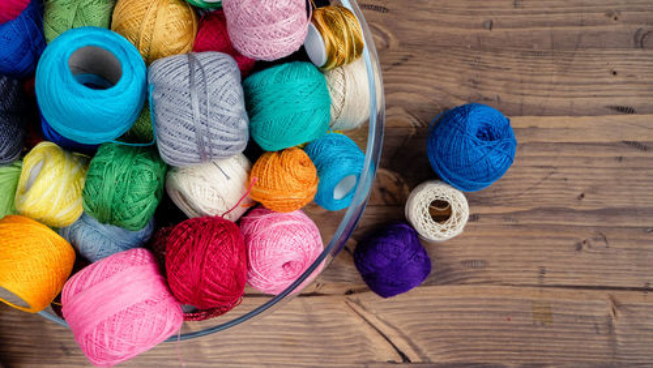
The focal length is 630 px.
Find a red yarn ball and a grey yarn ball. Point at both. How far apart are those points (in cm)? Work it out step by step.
Red yarn ball: pixel (207, 265), depth ≈ 39.9 cm
Grey yarn ball: pixel (197, 107), depth ≈ 38.8 cm
Difference across the image ≈ 9.8 cm
Depth difference = 39.9 − 38.8 = 1.1 cm
Total distance = √(difference across the image² + depth difference²) = √(9.8² + 1.1²) = 9.9 cm
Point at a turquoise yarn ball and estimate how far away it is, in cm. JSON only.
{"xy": [287, 105], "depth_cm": 40.8}
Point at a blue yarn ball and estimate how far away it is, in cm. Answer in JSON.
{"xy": [103, 238], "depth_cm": 44.1}
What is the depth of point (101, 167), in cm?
40.6
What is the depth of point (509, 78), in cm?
53.7
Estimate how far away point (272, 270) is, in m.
0.438
